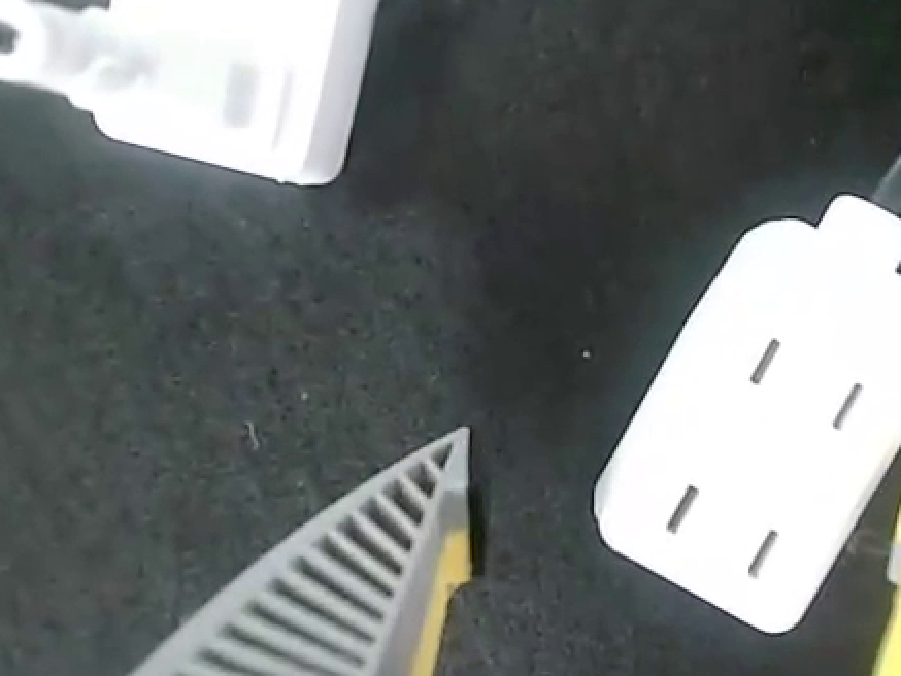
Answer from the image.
Of the black desk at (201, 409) and the white outlet socket, the one farther from the camera is the black desk.
Physically, the white outlet socket is about 2 inches in length.
